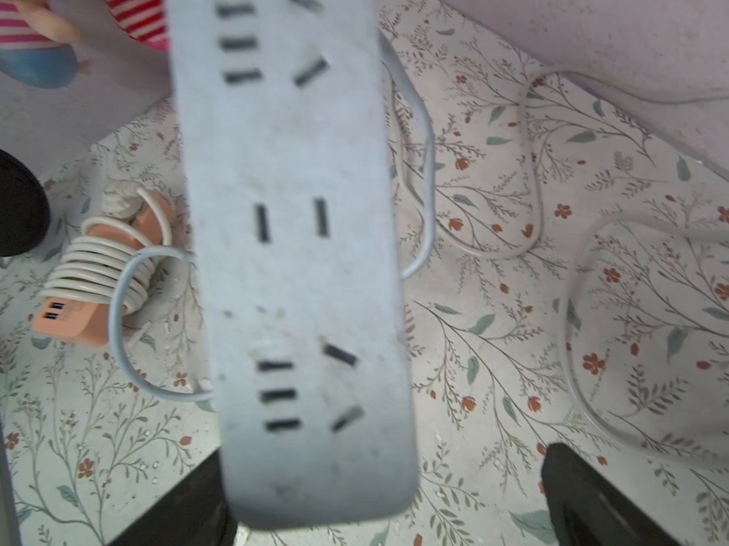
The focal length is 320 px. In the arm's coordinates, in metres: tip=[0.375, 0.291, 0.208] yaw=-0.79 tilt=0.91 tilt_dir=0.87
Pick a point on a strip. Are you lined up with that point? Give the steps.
Strip: at (306, 276)
Going straight down, the gripper lands at: (423, 451)
Error right in the image ~ -0.013 m
Error up in the image ~ 0.034 m
Image right, in the arm's axes = (cos(yaw), sin(yaw)) = (cos(-0.79), sin(-0.79)) = (0.704, -0.710)
Image up, in the arm's axes = (-sin(yaw), cos(yaw)) = (0.710, 0.704)
Move = error right * image right + error up * image up = -0.013 * (0.704, -0.710) + 0.034 * (0.710, 0.704) = (0.015, 0.033) m
Goal = tip + move = (0.375, 0.291) + (0.015, 0.033) = (0.390, 0.324) m
Length of the move = sqrt(0.015**2 + 0.033**2) = 0.036 m
Lined up (within 0.02 m)? 0.036 >= 0.02, so no
